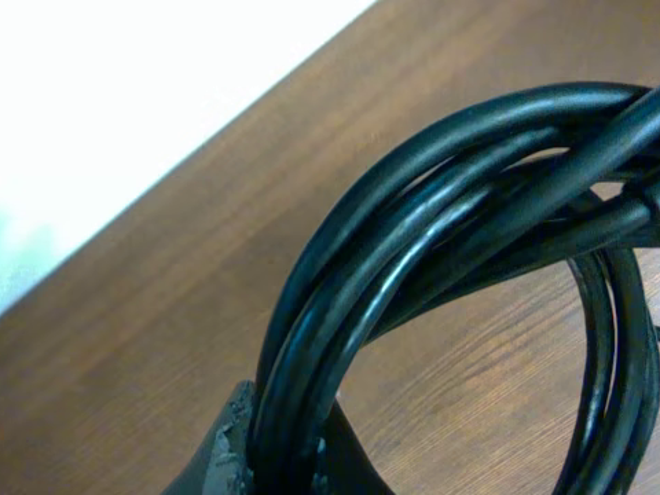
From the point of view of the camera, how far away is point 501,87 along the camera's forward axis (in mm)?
507

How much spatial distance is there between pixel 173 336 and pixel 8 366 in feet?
0.84

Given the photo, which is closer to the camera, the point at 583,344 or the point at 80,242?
the point at 583,344

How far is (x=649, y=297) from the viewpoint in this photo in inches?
17.01

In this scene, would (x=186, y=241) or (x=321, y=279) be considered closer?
(x=321, y=279)

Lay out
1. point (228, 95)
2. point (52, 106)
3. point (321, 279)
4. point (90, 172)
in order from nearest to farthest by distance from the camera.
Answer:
point (321, 279) → point (52, 106) → point (90, 172) → point (228, 95)

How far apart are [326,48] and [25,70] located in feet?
1.13

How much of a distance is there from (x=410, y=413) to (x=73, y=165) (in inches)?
17.49

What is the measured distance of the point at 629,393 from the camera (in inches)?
4.12

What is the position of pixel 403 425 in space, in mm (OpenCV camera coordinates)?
(72, 177, 450)

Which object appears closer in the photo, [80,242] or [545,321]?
[545,321]

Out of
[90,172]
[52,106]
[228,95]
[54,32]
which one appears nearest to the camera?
[54,32]

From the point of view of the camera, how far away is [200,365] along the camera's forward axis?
0.51 metres

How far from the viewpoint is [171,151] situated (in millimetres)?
551

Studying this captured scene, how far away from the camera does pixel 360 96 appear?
54.1 cm

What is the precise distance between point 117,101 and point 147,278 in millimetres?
218

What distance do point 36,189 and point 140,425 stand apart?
29.6 centimetres

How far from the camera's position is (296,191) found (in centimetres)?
53.1

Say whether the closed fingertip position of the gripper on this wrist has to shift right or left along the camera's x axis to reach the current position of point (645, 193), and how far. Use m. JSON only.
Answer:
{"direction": "right", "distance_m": 0.062}

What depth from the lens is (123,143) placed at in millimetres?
492

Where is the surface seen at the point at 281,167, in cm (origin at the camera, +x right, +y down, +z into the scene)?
(-6.1, -9.8, 54.2)

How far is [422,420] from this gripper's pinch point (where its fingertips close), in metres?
0.39

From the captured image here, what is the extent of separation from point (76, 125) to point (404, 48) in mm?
382

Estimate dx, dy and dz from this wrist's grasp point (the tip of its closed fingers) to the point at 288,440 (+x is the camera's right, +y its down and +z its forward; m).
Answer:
(0.002, -0.002, -0.021)

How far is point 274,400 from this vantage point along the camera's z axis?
75 mm

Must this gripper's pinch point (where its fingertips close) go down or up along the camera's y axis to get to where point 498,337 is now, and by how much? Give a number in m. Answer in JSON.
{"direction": "down", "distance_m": 0.054}

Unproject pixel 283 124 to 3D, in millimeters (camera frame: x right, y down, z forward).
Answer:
(-59, -153, 554)
